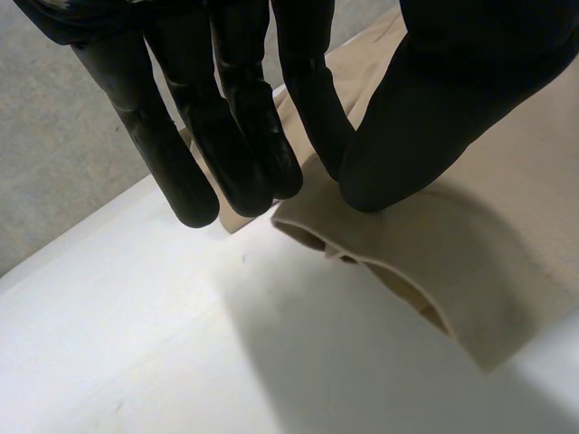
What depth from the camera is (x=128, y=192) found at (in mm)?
682

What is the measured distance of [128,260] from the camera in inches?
19.75

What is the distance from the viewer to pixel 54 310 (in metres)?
0.493

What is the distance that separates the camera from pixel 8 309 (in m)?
0.550

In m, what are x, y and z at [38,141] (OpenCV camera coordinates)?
(-0.441, -0.138, 0.617)

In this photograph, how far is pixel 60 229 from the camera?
26.42 inches

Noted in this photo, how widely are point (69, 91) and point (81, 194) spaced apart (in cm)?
18.5

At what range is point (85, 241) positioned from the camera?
60.3 cm

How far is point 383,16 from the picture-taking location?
767 mm

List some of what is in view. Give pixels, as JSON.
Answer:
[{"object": "shorts", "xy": [469, 271]}]

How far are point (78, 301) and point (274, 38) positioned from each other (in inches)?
23.33

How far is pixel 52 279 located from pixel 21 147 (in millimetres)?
243

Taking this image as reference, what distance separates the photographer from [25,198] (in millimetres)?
636

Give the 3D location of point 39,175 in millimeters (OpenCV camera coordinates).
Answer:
(-452, -80, 633)

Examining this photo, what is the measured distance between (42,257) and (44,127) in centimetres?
23.1
